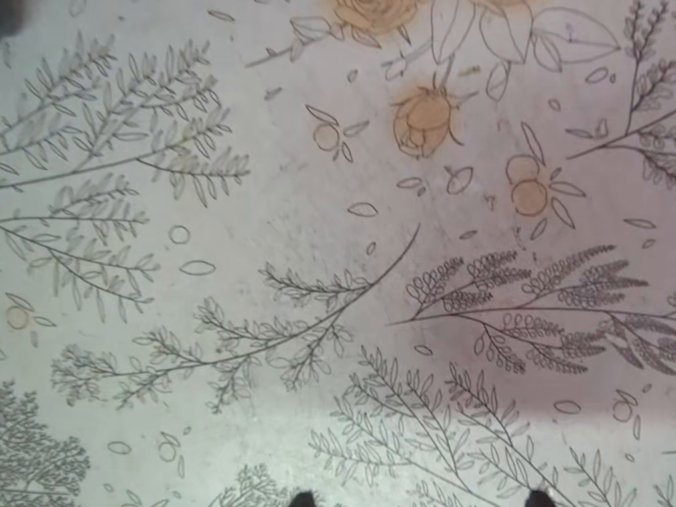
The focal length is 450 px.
Question: How far does the camera sit from pixel [441, 129]? Measure in inches. Answer in a sentence.
Answer: Pixel [441, 129] is at a depth of 5.2 in.

Question: I want to know how far pixel [414, 369] is from pixel [55, 400]. Measure in inches. Answer in a sentence.
Answer: Pixel [414, 369] and pixel [55, 400] sit about 4.7 in from each other.

Question: Between pixel [441, 129] and pixel [473, 22], what's the distance? Measure in inches. Tell me briefly.
Answer: Straight-line distance, pixel [441, 129] to pixel [473, 22]: 1.2 in.

Question: Does pixel [414, 369] or pixel [55, 400] sit farther from the camera? Answer in a sentence.
Answer: Of pixel [414, 369] and pixel [55, 400], the one farther from the camera is pixel [55, 400].

